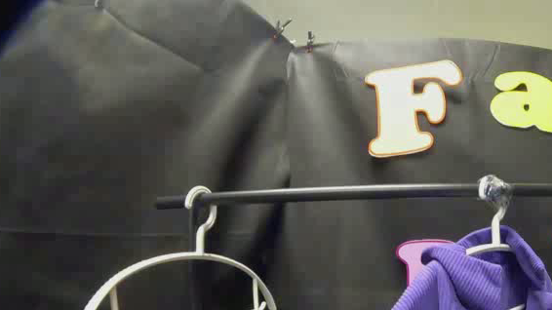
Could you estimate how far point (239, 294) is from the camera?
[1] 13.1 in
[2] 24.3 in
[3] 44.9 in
2
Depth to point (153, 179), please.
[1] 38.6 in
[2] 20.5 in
2
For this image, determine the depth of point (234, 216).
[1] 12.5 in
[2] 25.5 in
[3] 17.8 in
2
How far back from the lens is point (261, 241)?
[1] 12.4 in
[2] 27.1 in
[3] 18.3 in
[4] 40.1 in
2
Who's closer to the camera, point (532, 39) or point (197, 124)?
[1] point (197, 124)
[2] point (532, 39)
1
